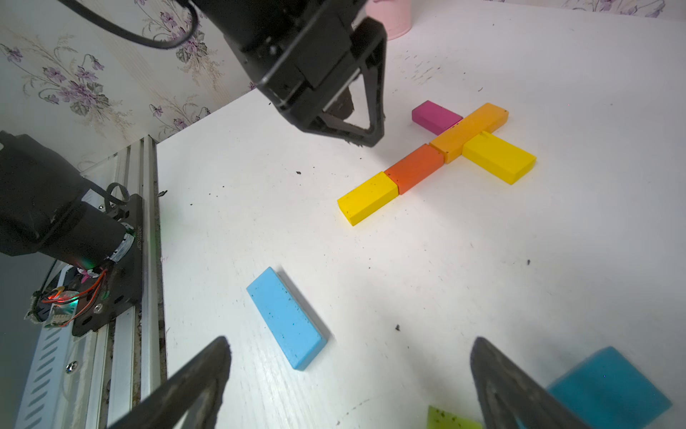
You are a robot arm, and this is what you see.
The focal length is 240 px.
What does the light blue block near (286, 318) measure lengthwise? Roughly is fine.
Answer:
9 centimetres
Say the depth of the spare teal block near (609, 386). Roughly is fine.
Answer:
13 centimetres
For the log: distance between the light blue block near (286, 318) and the spare teal block near (609, 386)? Roughly is fine.
Answer:
21 centimetres
Set the gripper width for the light blue block near (286, 318): how wide is it? Roughly is fine.
Answer:
3 centimetres
Need depth of the light blue block near (286, 318) from the camera. Roughly is fine.
Answer:
20 centimetres
